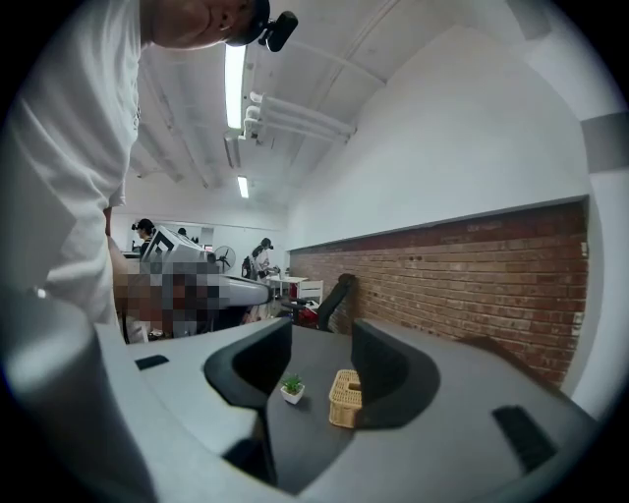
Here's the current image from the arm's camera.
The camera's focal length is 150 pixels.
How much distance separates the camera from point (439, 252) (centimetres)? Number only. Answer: 83.7
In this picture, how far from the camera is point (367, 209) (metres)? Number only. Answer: 1.378
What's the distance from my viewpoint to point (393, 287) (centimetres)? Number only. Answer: 117.9
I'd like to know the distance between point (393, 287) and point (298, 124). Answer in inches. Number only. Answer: 84.6
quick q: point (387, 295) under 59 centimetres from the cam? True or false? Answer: false
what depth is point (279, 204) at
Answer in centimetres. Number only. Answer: 509.5
